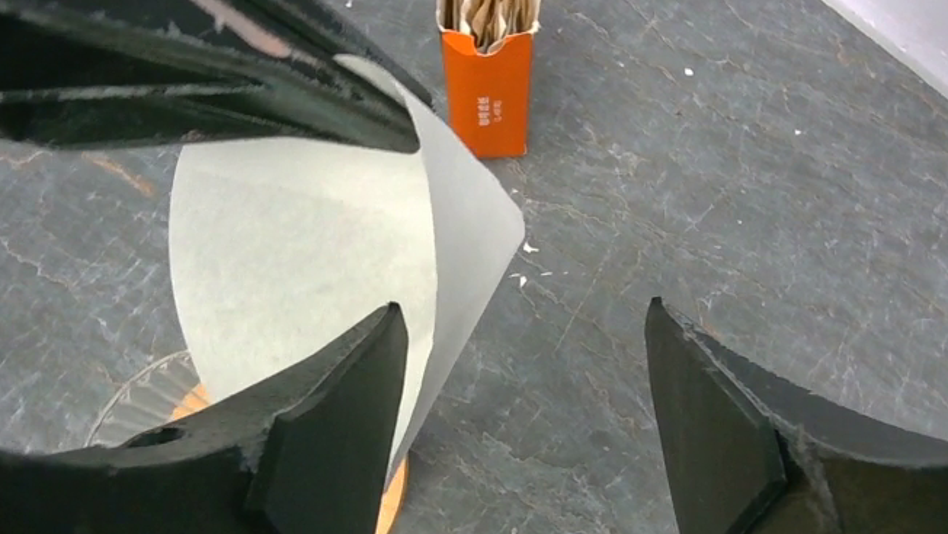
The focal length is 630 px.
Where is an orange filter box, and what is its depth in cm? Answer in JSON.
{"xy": [486, 77], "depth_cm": 37.6}
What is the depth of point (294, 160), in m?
0.16
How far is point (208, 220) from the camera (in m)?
0.16
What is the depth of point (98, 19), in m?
0.08
